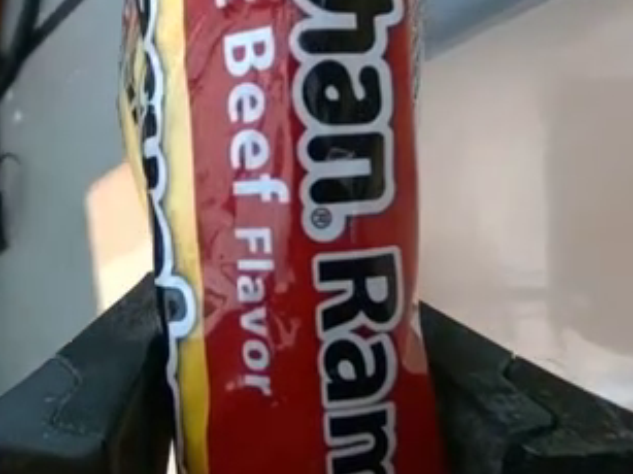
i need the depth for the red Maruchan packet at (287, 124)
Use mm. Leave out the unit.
64

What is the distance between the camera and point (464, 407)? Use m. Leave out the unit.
0.072

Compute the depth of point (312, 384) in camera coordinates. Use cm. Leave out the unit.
6.7

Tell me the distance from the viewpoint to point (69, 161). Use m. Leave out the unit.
1.994

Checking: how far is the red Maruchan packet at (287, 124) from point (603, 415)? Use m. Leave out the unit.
0.040

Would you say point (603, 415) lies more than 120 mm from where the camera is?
no

